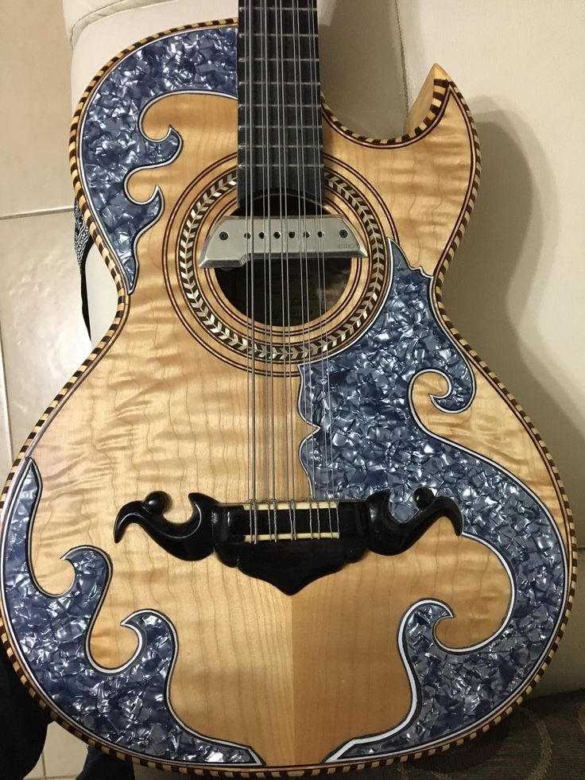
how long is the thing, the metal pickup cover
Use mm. I'd guess 108 millimetres.
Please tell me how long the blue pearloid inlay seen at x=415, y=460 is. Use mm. Estimated 322 millimetres.
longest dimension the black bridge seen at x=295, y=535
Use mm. I'd guess 225 millimetres.
